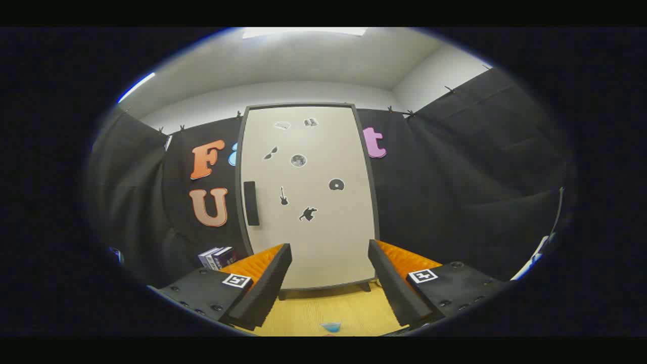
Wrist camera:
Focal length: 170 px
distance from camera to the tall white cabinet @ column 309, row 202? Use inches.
17.8 in
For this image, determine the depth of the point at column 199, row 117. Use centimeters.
155.6 cm
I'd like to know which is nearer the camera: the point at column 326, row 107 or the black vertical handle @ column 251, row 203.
the black vertical handle @ column 251, row 203
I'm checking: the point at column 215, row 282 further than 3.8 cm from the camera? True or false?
true
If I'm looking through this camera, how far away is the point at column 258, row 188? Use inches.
17.1 in
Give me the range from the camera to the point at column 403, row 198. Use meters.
1.060 m
